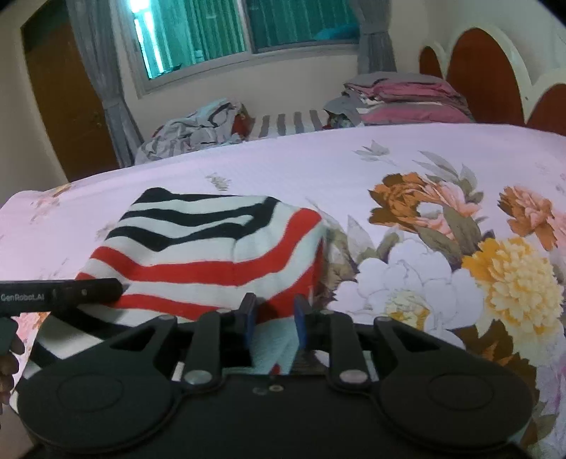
> From where this photo was taken, how far away is pixel (326, 145), in centimeters? Leave out the unit.
39
> what is the distance from camera to pixel (78, 188) minus the distance to pixel (70, 315)
In centimeters, please. Leave out the unit.
36
> How far back from the lens is pixel (342, 115), in centimeters? Leave out the unit.
102
